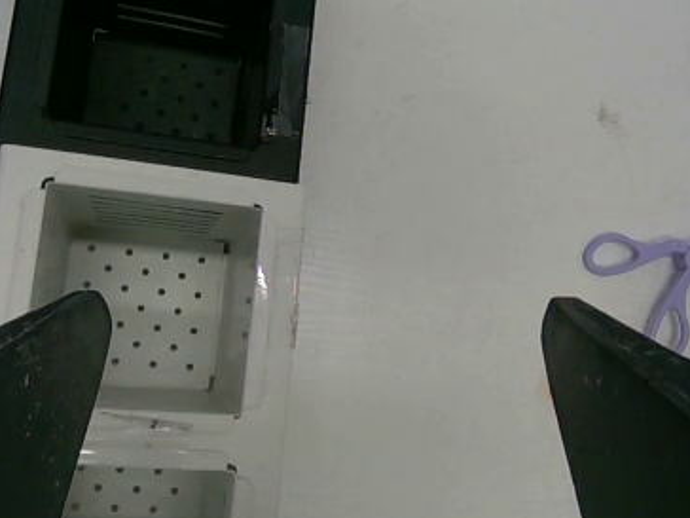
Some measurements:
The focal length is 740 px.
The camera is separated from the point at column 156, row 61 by 36.7 cm.
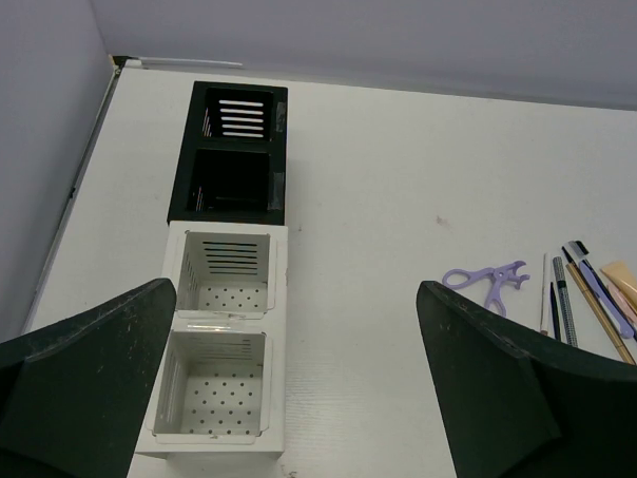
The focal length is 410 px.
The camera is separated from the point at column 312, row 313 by 47.2 cm.
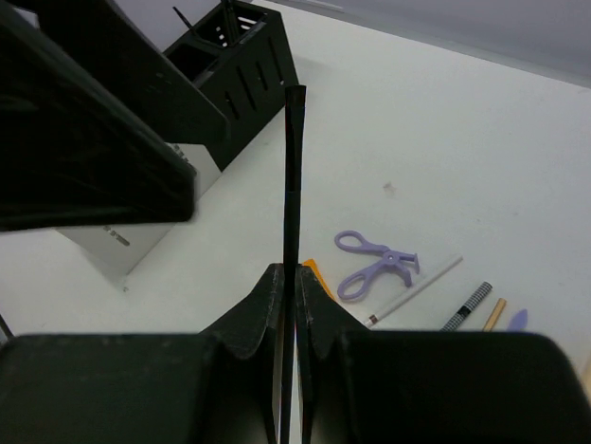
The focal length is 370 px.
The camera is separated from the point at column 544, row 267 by 37.5 cm.
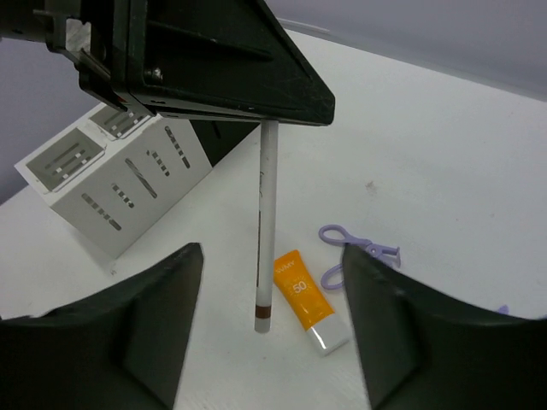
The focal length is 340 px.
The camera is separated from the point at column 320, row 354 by 33.4 cm.
